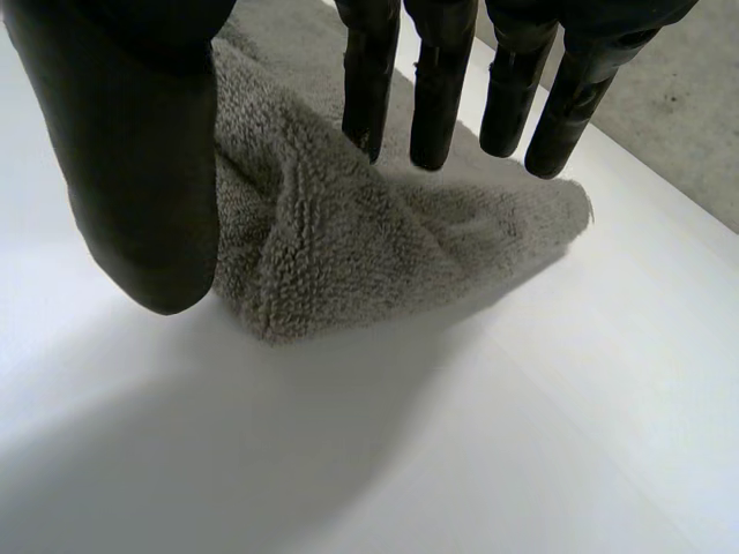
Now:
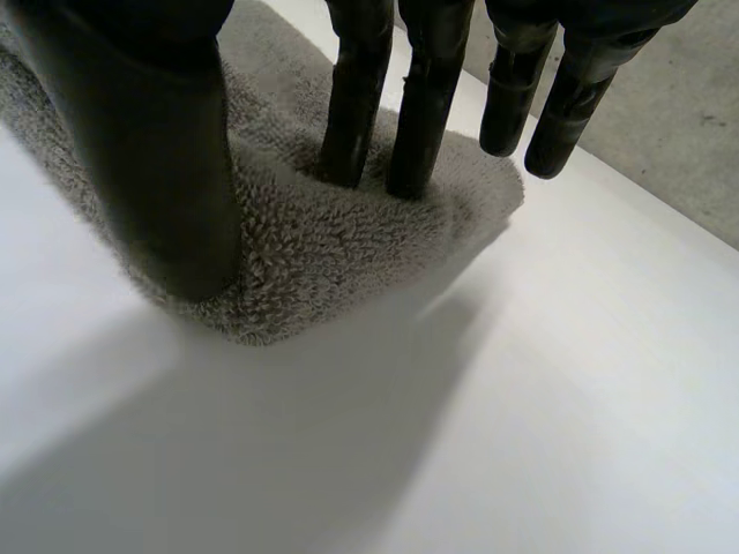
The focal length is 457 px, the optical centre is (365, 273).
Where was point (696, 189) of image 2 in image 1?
out of view
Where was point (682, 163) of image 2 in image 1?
out of view
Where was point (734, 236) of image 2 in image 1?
out of view
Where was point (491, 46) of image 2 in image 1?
hidden
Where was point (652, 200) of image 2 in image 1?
out of view
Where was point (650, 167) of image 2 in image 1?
out of view
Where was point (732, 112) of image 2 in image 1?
out of view
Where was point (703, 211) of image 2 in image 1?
out of view
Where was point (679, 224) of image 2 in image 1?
out of view
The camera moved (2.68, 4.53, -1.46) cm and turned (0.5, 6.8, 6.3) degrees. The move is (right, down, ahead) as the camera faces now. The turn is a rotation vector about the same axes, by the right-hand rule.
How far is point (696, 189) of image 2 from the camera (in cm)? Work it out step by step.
Same point in image 1: out of view, so can't triangulate
Depth by eye ≈ 59.9 cm
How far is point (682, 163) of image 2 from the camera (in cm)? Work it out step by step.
Same point in image 1: out of view, so can't triangulate
Depth by eye ≈ 59.6 cm
